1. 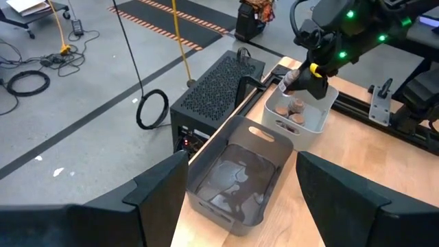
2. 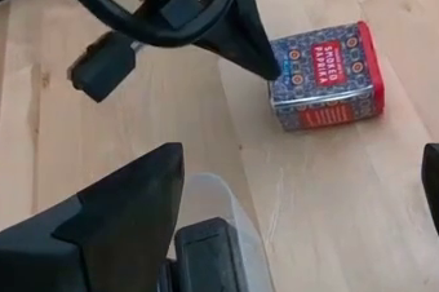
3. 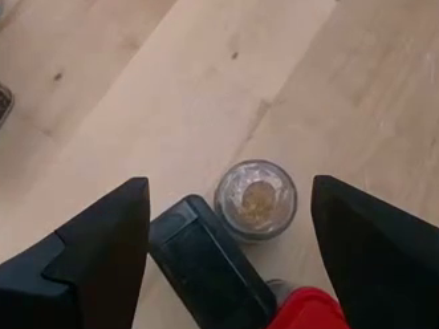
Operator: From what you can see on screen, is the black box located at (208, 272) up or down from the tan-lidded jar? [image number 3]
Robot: down
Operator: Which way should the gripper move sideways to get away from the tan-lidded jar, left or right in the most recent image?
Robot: left
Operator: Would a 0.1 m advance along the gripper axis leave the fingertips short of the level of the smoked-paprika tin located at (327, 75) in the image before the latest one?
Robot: yes
